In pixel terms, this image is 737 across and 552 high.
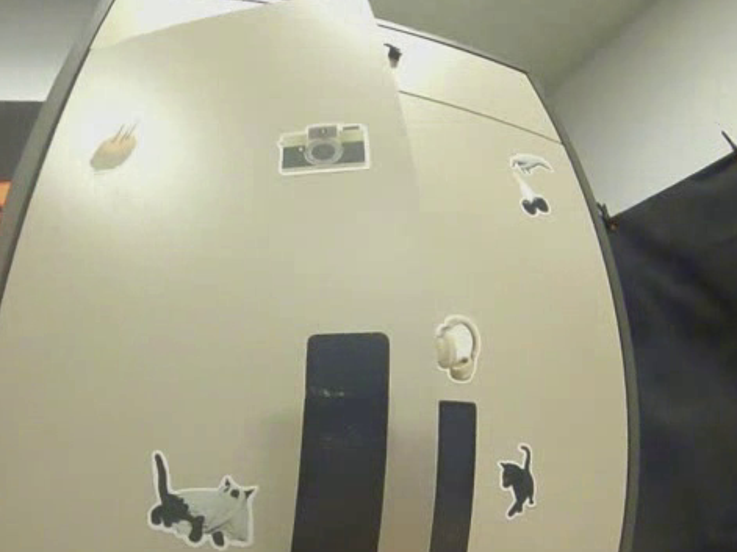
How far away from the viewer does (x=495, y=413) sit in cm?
31.8

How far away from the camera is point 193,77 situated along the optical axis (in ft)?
1.059

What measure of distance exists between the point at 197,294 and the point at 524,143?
0.384 metres

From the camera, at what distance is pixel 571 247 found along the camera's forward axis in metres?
0.421

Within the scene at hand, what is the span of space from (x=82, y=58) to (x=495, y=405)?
0.443 meters

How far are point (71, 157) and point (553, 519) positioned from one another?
43.2 cm

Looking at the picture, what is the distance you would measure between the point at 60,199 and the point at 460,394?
29.0cm

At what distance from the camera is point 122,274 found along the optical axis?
0.799ft

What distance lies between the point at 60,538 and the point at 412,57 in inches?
21.88

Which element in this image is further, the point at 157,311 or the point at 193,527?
the point at 157,311

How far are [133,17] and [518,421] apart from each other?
1.678 ft

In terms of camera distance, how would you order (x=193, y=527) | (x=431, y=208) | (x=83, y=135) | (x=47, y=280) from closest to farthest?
(x=193, y=527) < (x=47, y=280) < (x=83, y=135) < (x=431, y=208)

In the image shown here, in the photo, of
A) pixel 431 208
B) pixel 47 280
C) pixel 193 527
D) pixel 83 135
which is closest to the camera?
pixel 193 527

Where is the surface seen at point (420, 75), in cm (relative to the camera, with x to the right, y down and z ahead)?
(6.8, -22.9, 47.6)

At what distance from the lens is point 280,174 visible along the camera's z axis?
0.909 ft

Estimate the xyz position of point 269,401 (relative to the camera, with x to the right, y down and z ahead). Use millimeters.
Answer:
(-44, 66, 222)

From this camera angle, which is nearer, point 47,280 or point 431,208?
point 47,280

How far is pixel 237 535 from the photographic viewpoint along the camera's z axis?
19.4 cm

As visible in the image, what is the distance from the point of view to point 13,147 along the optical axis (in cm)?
68.2

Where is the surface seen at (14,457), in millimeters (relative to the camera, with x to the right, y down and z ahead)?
(-170, 102, 185)

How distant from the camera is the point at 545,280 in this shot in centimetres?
38.9

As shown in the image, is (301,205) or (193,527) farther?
(301,205)

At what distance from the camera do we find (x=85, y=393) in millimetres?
211
